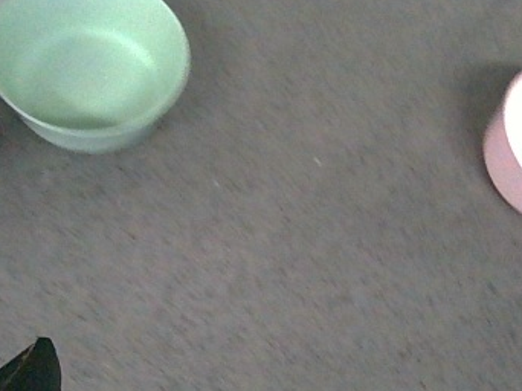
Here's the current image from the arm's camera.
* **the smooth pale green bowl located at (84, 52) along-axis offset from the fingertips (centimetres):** 33.3
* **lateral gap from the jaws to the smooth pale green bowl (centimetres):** left by 11.3
